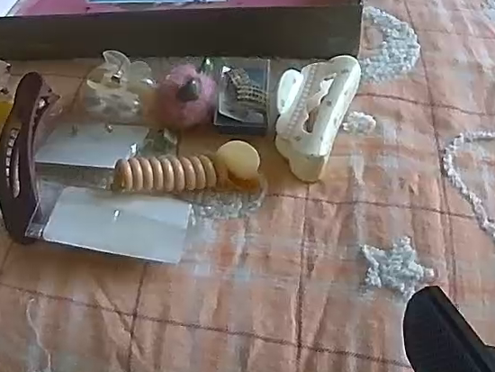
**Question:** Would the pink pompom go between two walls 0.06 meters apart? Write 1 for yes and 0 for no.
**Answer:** 1

